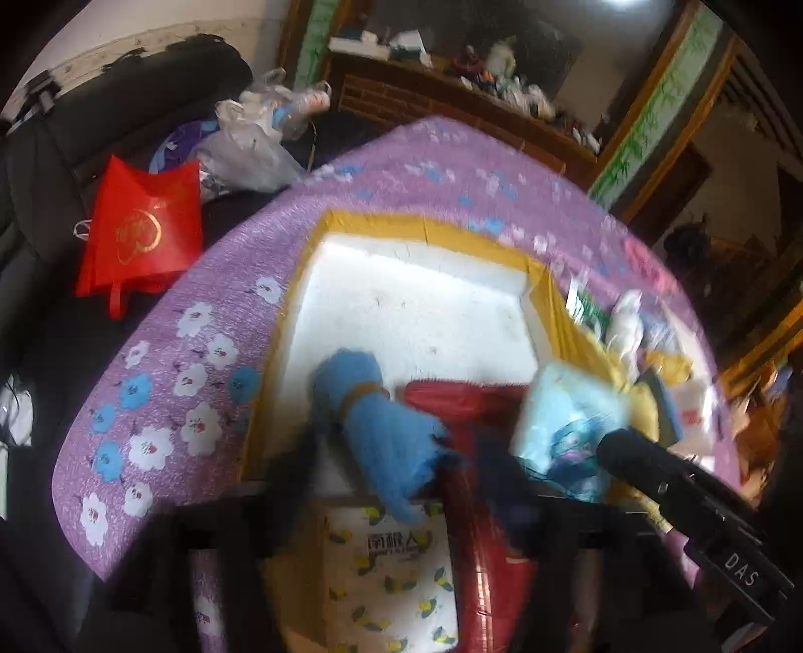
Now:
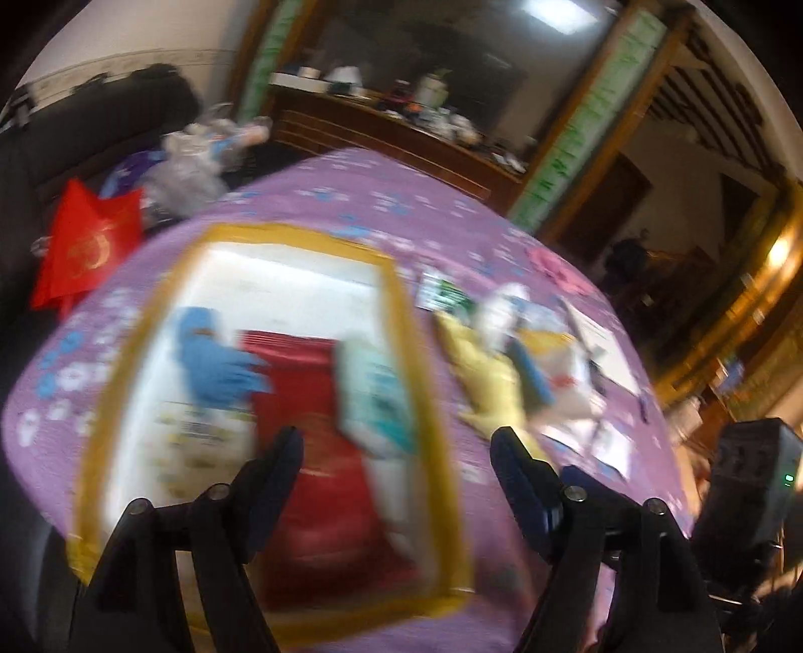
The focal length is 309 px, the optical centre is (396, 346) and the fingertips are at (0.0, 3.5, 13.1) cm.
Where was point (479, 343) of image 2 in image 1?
[624, 372]
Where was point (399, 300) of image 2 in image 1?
[560, 319]
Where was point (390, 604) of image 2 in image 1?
out of view
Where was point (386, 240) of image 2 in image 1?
[524, 238]
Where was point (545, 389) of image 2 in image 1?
[678, 425]
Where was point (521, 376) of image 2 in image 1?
[659, 411]
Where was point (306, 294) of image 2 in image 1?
[454, 309]
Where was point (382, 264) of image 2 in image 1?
[537, 273]
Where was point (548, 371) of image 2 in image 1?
[680, 405]
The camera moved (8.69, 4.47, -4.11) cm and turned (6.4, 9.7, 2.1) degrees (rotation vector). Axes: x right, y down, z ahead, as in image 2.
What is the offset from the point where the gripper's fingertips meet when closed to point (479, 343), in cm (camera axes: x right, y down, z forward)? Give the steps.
In image 1: (624, 372)
Lens distortion: too large to triangulate
Estimated depth ≈ 29.3 cm
Right of the camera ≈ 8.1 cm
Down from the camera ≈ -0.2 cm
From the fingertips = (right, down, depth) - fingertips = (8.1, -0.2, 29.3) - (0.0, 3.5, 13.1) = (8.1, -3.7, 16.2) cm
Between the fingers? no
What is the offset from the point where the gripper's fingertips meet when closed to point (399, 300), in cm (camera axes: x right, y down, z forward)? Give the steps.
In image 1: (560, 319)
Lens distortion: too large to triangulate
Estimated depth ≈ 26.5 cm
Right of the camera = (x - centre x) · depth / focal length = (399 - 396) · 26.5 / 309 = 0.3 cm
Down from the camera = (y - centre y) · depth / focal length = (300 - 346) · 26.5 / 309 = -3.9 cm
From the fingertips = (right, down, depth) - fingertips = (0.3, -3.9, 26.5) - (0.0, 3.5, 13.1) = (0.3, -7.4, 13.4) cm
Between the fingers? no
